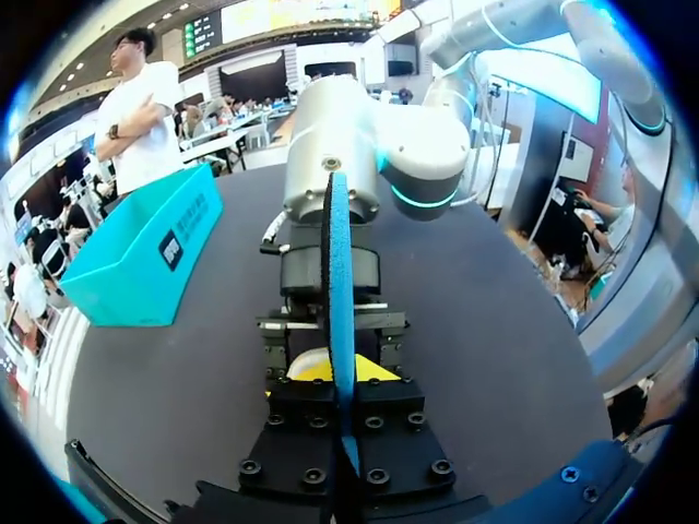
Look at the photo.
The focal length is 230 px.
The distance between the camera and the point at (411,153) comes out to 21.1 cm.
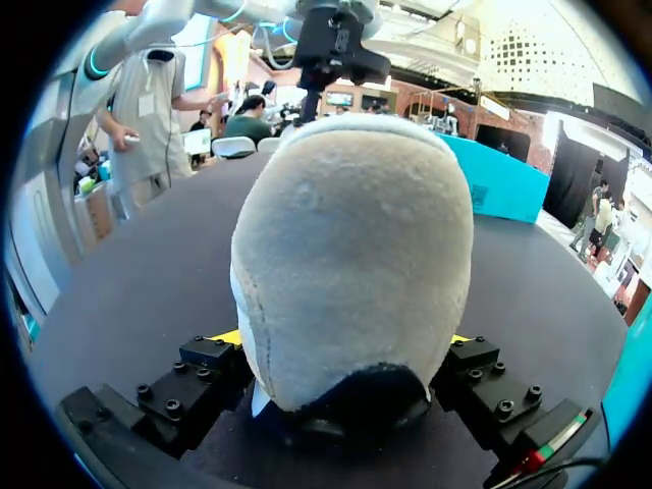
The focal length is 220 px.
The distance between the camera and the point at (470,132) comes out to 462.0 cm.
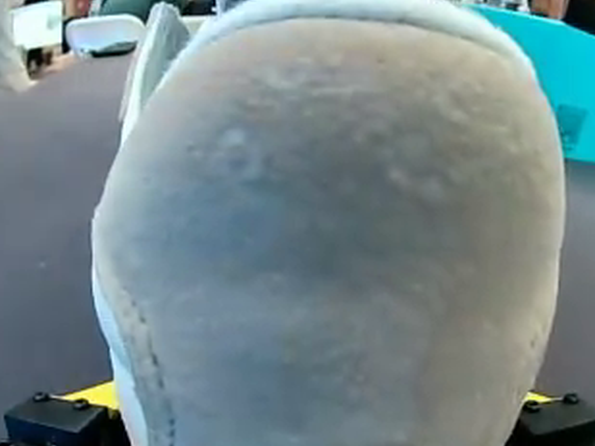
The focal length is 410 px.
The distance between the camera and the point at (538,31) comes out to 32.7 cm.
